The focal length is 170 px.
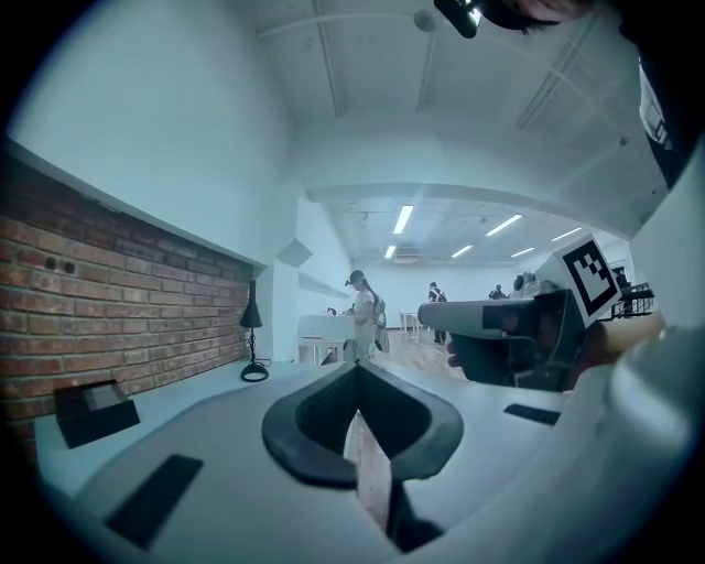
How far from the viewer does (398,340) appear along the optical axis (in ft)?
14.56

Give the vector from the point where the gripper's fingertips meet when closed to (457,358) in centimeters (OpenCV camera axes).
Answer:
(10.5, 3.4, 4.5)

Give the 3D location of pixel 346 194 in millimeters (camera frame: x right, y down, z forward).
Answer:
(-73, -781, 1448)

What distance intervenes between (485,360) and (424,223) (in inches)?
161.62

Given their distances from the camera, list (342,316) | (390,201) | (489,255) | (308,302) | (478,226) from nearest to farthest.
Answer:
(342,316), (308,302), (390,201), (478,226), (489,255)

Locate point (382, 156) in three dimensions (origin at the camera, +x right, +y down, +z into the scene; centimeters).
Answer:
(26.0, -111.0, 131.3)

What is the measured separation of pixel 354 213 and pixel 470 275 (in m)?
4.08

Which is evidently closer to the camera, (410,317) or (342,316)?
(342,316)

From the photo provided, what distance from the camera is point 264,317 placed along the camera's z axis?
1101mm

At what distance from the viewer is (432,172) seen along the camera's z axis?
1252 millimetres

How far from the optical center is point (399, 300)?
4.82 m

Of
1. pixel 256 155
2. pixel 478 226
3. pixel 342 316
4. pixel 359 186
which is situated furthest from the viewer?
pixel 478 226

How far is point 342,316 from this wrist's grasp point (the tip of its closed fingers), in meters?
1.69

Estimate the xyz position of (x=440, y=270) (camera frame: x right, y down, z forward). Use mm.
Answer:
(2629, -248, 4781)

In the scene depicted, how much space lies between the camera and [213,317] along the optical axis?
0.77 metres

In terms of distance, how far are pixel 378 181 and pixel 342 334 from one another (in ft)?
5.00

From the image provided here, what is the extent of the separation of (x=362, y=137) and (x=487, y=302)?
1898 mm

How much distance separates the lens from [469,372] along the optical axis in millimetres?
143

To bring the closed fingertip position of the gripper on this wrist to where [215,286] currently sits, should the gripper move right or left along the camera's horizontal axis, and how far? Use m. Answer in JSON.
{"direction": "left", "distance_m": 0.813}

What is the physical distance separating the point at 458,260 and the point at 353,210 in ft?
12.11

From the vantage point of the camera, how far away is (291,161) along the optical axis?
140.7cm

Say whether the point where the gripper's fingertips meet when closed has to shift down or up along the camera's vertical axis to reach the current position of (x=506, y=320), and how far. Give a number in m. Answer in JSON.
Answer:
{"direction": "up", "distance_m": 0.021}

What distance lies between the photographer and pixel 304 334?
5.733 ft

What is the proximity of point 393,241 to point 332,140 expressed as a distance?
3644mm

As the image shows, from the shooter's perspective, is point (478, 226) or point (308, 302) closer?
point (308, 302)

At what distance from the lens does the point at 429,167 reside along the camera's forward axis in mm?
1260
